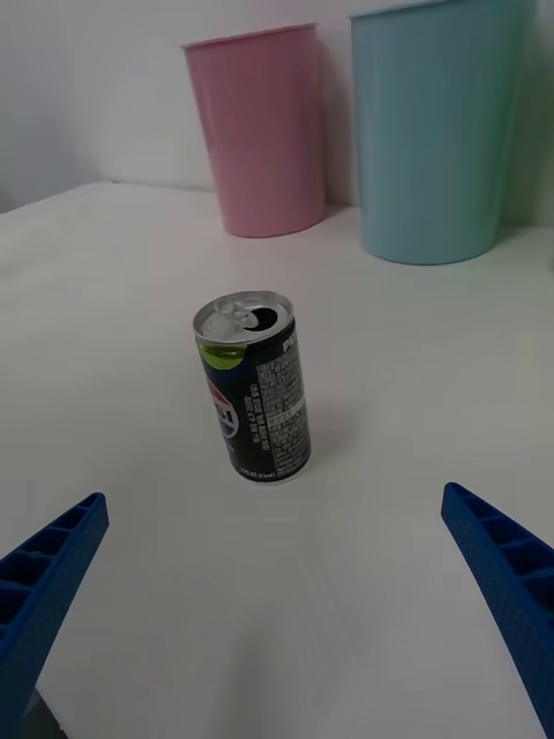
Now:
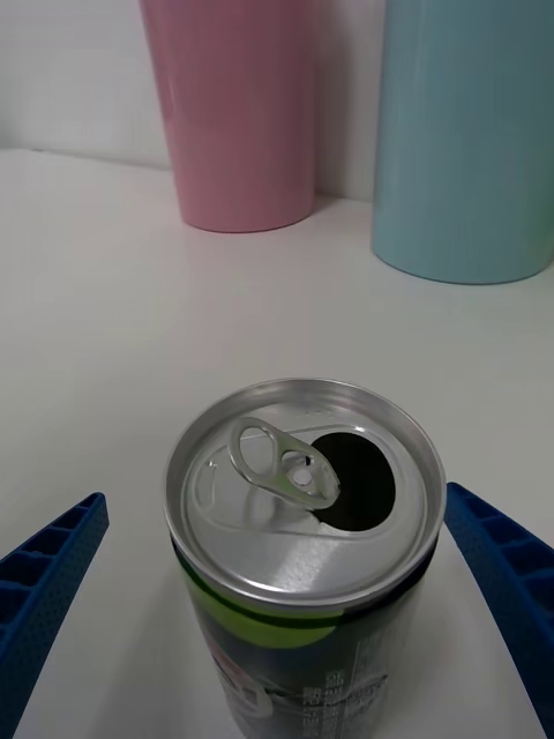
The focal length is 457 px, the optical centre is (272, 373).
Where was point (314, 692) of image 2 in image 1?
[248, 400]
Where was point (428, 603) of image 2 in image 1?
[342, 427]
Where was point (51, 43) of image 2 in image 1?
[127, 101]
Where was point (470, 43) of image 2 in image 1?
[400, 102]
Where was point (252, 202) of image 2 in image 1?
[274, 214]
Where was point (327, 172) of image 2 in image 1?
[336, 186]
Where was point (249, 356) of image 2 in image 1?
hidden
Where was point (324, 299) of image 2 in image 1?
[319, 279]
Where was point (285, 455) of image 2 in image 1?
[238, 312]
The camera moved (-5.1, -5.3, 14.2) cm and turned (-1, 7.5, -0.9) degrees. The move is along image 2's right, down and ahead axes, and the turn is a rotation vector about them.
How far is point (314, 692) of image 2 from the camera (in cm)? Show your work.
In image 1: (248, 400)
Lens distortion: too large to triangulate
Depth: about 8.7 cm
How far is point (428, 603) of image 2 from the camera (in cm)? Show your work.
In image 1: (342, 427)
Lens distortion: small
With the camera's turn undone = (342, 427) rotated by (1, -7.5, 0.9) degrees = (281, 419)
Parallax in y = 419 - 603 = -184 px
Pixels from centre = 419 - 373 = 46 px
Depth = (focal length * move down - pixels from centre * move ahead) / parallax = (457 * (-5.3) - 46 * 14.2) / (-184) = (-2422.1 - 653.2) / (-184) = -3075.3 / (-184) = 16.7 cm
